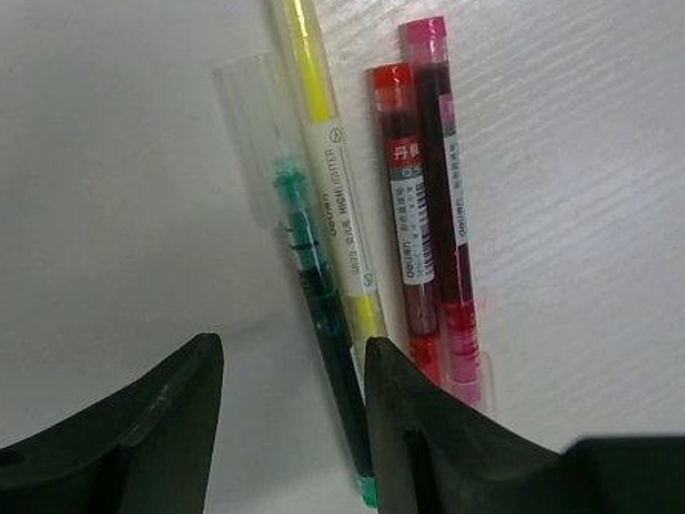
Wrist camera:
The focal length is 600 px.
(1) Of the spot at pixel x=644, y=263 and the spot at pixel x=126, y=137, which one is farther from the camera? Use a full sentence.
Solution: Between the spot at pixel x=126, y=137 and the spot at pixel x=644, y=263, the one lying at greater depth is the spot at pixel x=644, y=263.
(2) does the spot at pixel x=415, y=502 sit closer to the lens than the spot at pixel x=349, y=296 does
(Y/N)
Solution: Y
(3) Any idea how far the spot at pixel x=532, y=497 is from the spot at pixel x=564, y=83? Use a full sentence.
Solution: Measured in 3D, the distance from the spot at pixel x=532, y=497 to the spot at pixel x=564, y=83 is 14.1 centimetres.
